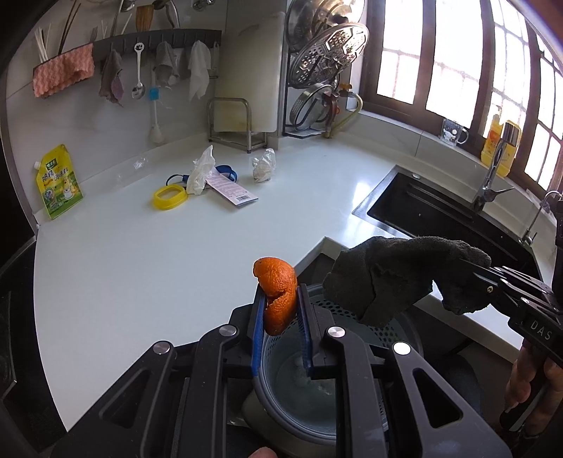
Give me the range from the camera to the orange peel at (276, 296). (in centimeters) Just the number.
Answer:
10.9
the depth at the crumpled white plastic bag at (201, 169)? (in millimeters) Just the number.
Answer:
411
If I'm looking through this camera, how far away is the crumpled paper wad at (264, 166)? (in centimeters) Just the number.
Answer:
44.8
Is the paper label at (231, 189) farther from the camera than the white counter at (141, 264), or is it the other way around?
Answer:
paper label
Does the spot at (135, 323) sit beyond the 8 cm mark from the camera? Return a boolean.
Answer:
True
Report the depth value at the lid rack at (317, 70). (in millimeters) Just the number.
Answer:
480
